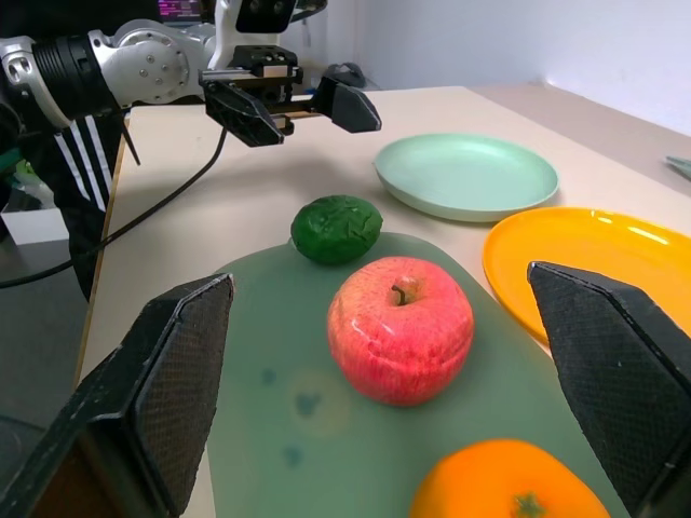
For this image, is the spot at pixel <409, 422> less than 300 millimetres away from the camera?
Yes
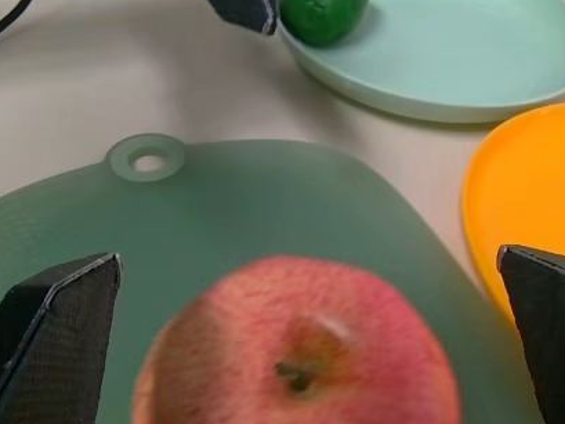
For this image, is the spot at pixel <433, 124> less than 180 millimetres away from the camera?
No
